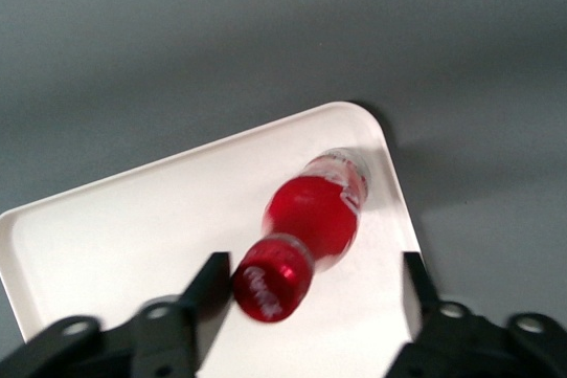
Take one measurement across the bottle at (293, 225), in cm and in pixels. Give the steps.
True size ~ 4.3 cm
Edge pixels: (268, 203), (334, 262)
Apparent size = sqrt((334 - 268)**2 + (262 - 203)**2) = 89 px
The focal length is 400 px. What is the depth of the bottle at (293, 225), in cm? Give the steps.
Depth = focal length * true size / apparent size = 400 * 4.3 / 89 = 19.3 cm
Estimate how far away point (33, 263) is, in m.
0.36
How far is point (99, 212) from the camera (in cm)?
34.9
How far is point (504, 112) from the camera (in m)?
0.30
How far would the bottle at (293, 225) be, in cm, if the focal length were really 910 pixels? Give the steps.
Depth = focal length * true size / apparent size = 910 * 4.3 / 89 = 44.0 cm
